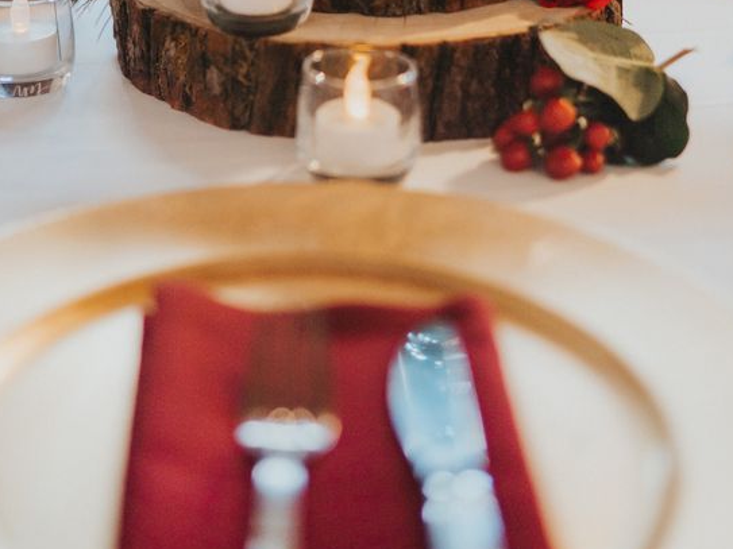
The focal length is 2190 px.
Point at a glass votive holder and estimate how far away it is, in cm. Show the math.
Location: (358, 113)
Endpoints: (353, 47), (367, 177)
Span in pixels = √((367 − 353)² + (177 − 47)²) = 131 px
Actual span ≈ 6.4 cm
Distance from the camera = focal length × actual span ÷ span in pixels = 2190 × 6.4 ÷ 131 = 107.0 cm
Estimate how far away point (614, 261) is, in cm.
100.7
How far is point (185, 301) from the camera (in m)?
0.977
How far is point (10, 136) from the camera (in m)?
1.186
